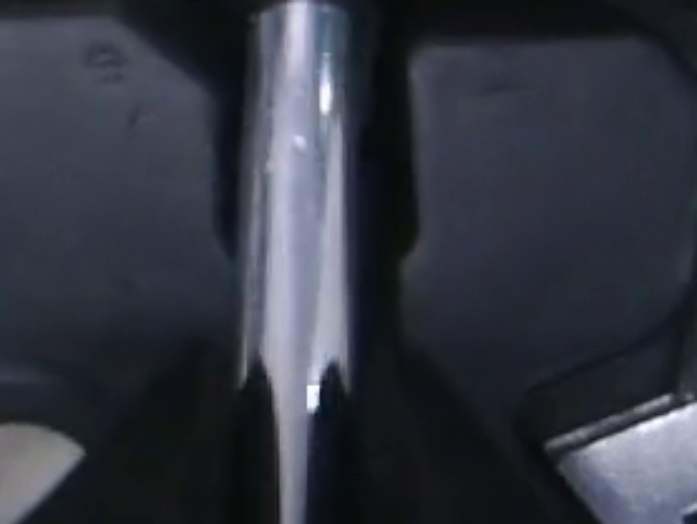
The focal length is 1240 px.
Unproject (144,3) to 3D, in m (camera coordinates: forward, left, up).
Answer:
(0.121, 0.020, 0.026)

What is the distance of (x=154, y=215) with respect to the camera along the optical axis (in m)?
0.124

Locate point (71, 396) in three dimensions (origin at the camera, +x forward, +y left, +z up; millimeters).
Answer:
(128, 28, -14)

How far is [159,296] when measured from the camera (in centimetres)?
12.5

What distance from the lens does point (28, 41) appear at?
4.81 inches

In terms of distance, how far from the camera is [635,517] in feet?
0.398

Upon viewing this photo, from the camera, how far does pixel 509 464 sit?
0.095 metres

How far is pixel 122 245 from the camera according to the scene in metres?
0.125

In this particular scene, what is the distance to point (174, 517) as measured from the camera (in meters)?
0.084

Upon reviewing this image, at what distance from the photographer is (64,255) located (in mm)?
126

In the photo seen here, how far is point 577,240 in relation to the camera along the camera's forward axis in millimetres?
119

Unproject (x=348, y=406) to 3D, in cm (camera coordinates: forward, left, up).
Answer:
(10.7, 0.0, -1.2)
